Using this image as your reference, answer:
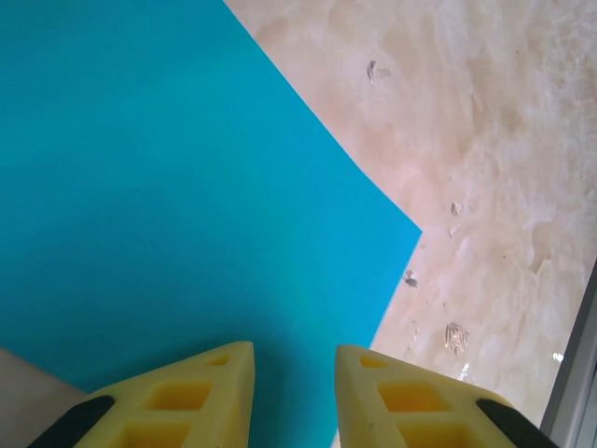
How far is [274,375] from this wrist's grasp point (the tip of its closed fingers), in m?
0.014

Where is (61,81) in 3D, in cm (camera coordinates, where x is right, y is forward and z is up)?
(-4.8, 7.6, 3.0)

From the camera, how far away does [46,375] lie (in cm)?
7.2

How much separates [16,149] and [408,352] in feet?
0.445

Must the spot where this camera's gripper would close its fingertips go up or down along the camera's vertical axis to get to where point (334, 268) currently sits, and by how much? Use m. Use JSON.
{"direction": "up", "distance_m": 0.021}

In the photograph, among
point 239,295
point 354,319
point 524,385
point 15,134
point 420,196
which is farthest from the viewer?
point 524,385

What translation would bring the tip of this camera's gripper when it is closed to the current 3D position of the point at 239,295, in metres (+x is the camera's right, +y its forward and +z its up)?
(-0.015, 0.005, 0.016)

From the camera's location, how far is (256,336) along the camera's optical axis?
10.1cm

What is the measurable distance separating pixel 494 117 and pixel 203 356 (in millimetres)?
193

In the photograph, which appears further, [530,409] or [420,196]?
[530,409]

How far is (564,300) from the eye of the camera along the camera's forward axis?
9.60 inches

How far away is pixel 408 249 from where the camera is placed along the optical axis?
144 mm

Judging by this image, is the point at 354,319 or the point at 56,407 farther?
the point at 354,319

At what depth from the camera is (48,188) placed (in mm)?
74

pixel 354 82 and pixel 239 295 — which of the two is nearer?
pixel 239 295

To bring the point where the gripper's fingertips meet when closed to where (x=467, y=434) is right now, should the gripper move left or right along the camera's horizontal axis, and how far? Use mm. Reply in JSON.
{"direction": "right", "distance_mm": 26}

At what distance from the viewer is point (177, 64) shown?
0.300ft

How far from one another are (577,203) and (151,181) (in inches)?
12.13

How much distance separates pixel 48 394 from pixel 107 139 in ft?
0.176

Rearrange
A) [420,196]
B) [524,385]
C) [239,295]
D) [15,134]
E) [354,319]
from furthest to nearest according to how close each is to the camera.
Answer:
[524,385]
[420,196]
[354,319]
[239,295]
[15,134]

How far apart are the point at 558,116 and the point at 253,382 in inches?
11.11

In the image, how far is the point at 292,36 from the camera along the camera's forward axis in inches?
4.51

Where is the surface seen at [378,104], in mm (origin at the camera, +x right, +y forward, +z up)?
(32, 138, 46)

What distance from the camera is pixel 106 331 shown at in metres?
0.078

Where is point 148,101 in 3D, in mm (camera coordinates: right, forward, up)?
(-34, 87, 30)

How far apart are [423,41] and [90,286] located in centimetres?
16.0

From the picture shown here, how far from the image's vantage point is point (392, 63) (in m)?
0.144
